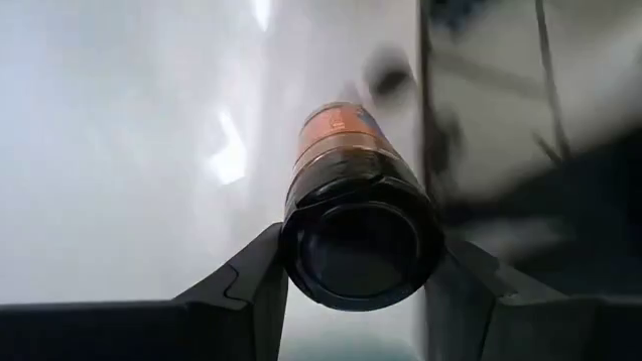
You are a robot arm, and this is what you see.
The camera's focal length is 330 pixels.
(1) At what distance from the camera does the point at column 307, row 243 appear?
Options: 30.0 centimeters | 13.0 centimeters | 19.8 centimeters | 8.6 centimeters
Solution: 8.6 centimeters
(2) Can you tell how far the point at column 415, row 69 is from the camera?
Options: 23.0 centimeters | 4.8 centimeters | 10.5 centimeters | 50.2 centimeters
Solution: 50.2 centimeters
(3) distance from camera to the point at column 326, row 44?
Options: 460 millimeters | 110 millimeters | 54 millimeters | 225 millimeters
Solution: 460 millimeters
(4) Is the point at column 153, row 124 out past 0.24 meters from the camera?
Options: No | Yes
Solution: Yes
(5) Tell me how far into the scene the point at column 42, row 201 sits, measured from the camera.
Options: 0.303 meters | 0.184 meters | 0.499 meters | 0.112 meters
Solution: 0.303 meters
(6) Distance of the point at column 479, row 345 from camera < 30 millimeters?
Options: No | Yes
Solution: No
